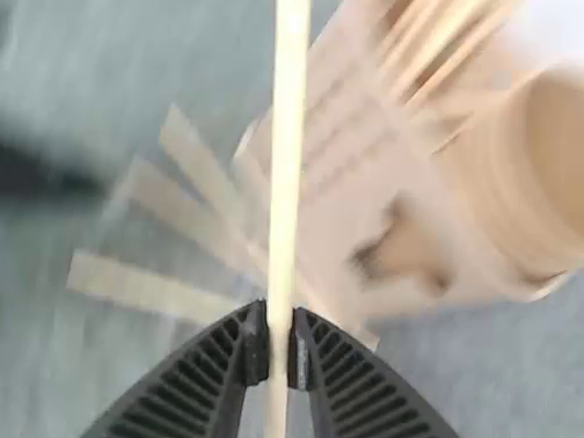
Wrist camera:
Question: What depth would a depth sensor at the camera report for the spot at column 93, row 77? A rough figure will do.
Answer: approx. 13 in

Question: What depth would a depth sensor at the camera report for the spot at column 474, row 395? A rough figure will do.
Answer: approx. 15 in

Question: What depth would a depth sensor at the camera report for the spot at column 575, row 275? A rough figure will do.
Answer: approx. 17 in

